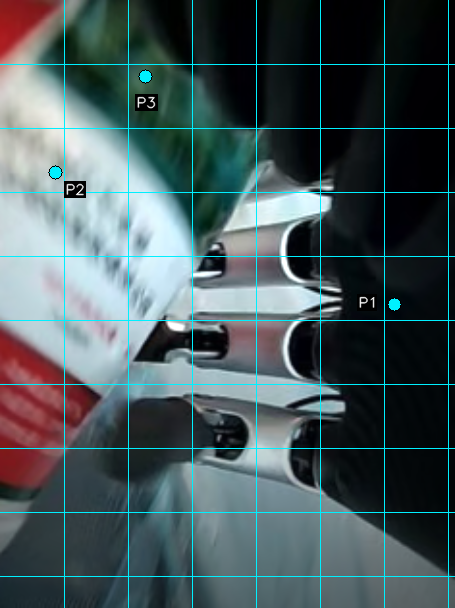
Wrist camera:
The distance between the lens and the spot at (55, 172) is 70 mm.
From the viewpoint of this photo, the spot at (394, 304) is 67 mm away.
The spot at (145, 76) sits 77 mm from the camera.
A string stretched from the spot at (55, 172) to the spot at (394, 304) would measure 52 mm.
